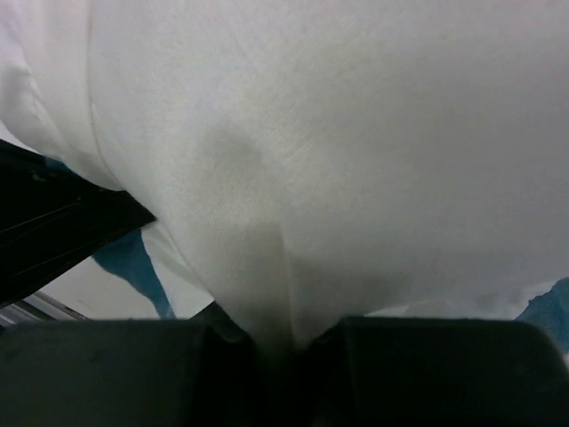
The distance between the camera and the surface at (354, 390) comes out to 0.031 m.
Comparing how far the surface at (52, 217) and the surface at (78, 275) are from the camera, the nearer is the surface at (52, 217).
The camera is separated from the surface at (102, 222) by 0.170 m.
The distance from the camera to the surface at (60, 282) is 0.303 m.
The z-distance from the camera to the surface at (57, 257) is 0.160 m.
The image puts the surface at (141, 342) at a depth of 0.034 m.
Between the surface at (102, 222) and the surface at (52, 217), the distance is 0.021 m.
